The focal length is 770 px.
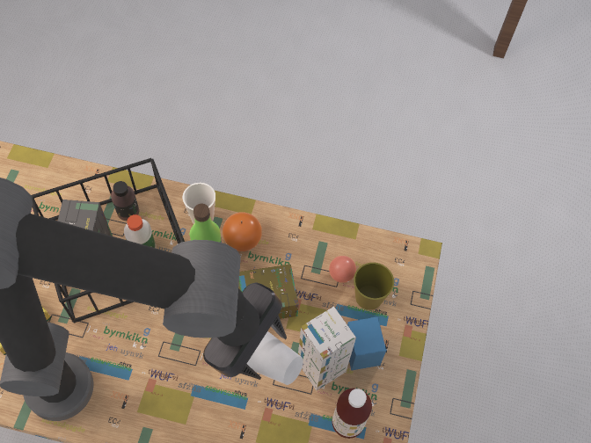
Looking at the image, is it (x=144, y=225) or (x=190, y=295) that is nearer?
(x=190, y=295)

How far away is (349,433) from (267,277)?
13.61 inches

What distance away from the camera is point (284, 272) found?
1563 millimetres

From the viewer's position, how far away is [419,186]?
100.04 inches

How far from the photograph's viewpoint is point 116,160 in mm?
2551

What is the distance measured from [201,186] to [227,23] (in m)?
1.386

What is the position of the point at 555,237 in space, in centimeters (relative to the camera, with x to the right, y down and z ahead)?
(83.7, 5.2, 246.7)

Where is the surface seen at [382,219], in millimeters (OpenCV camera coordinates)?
(279, -7, 2479)

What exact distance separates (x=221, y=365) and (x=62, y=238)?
1.098ft

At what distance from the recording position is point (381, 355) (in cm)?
148.3

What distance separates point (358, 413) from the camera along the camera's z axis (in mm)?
1352

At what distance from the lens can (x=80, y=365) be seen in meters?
1.490

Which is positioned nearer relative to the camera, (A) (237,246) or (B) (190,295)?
(B) (190,295)

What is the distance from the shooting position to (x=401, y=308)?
1.604 metres

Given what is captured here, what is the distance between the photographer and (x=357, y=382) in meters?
1.526

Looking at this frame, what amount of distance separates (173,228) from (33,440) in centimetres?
87.0

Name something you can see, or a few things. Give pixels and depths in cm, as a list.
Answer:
- cup [276,360]: 126.3 cm
- bottle [139,231]: 155.1 cm
- ball [342,269]: 158.2 cm
- block [367,344]: 146.5 cm
